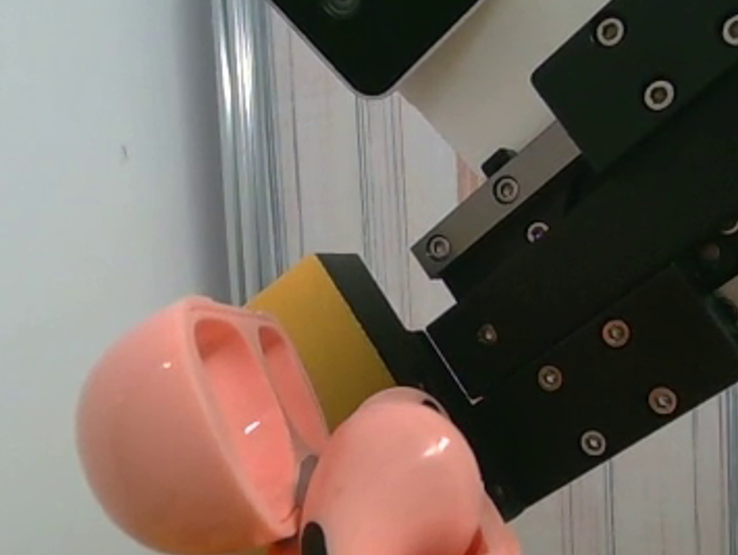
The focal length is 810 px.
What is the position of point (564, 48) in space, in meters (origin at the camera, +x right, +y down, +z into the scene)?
(0.036, -0.042, 0.153)

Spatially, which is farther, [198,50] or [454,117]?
[198,50]

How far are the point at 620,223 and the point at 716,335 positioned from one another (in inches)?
1.07

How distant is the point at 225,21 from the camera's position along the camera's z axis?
0.883 m

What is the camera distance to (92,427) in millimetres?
69

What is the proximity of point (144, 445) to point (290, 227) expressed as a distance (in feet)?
2.670

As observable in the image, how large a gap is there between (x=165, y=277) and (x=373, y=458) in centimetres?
81.8

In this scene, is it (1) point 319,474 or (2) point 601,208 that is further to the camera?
(2) point 601,208

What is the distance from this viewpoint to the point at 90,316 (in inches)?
29.97

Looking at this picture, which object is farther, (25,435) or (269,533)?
(25,435)

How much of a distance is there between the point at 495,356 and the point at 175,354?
0.109 meters

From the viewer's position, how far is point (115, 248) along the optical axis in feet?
2.599

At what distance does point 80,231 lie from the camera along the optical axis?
2.472ft

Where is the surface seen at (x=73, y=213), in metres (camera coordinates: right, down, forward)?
(-0.268, -0.058, 0.750)

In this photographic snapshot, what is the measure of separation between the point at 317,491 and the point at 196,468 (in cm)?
1.0

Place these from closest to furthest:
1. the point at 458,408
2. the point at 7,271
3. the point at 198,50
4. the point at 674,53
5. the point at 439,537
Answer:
1. the point at 439,537
2. the point at 674,53
3. the point at 458,408
4. the point at 7,271
5. the point at 198,50

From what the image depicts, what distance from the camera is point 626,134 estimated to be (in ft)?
0.486

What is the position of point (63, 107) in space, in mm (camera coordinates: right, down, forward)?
(-273, -152, 743)

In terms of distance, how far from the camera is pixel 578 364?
0.510 feet

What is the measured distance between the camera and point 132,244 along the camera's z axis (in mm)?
813

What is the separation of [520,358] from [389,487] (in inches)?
4.21

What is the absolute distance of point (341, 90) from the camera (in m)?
0.844

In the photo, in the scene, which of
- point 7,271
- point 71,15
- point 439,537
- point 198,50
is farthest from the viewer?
point 198,50
